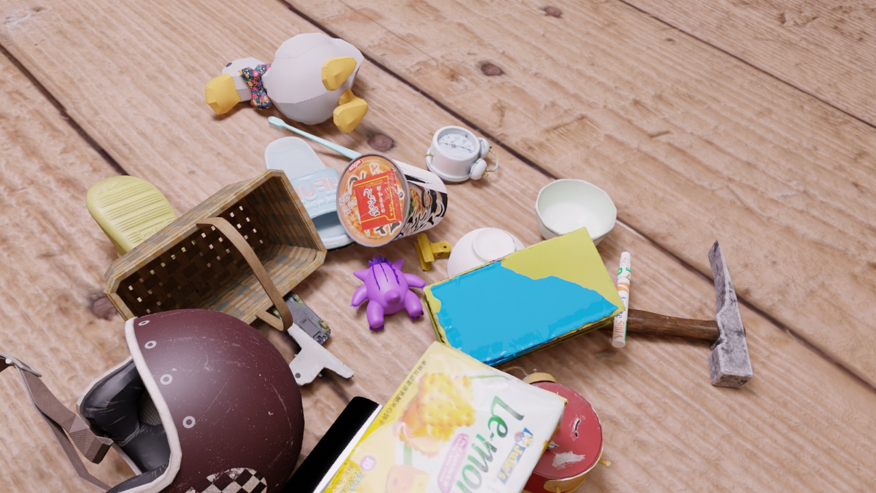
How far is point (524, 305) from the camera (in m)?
0.736
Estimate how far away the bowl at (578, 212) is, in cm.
91.8
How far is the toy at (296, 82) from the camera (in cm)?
103.1
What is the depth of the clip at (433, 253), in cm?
89.3
